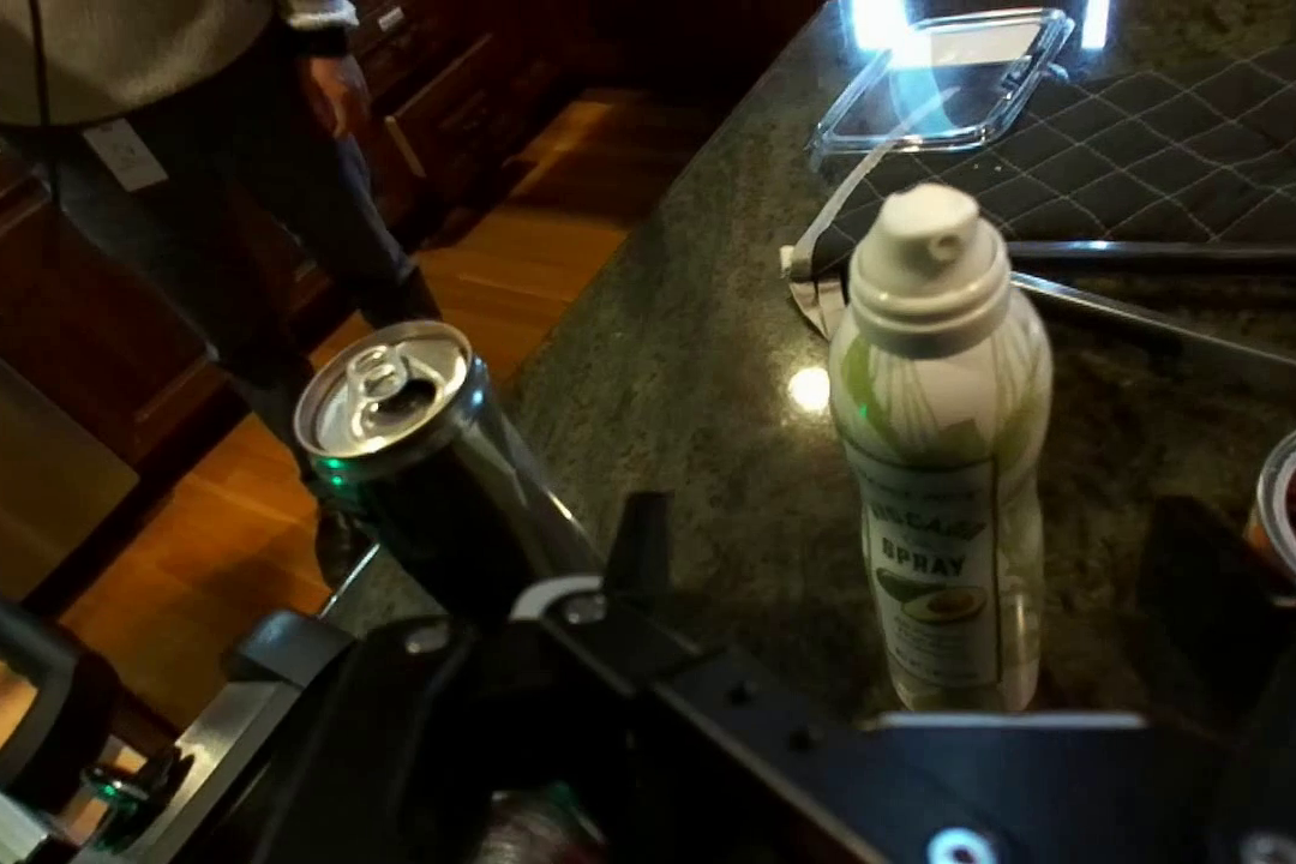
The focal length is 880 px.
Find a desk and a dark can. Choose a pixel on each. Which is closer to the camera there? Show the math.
Desk: pixel (708, 349), depth ≈ 47.5 cm
Dark can: pixel (468, 517), depth ≈ 27.3 cm
Depths: 27.3 < 47.5
Closer: dark can
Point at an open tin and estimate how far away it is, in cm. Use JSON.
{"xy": [1272, 492], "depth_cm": 28.6}
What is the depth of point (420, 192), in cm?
226.8
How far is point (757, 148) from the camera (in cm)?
59.5
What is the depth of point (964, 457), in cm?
19.8
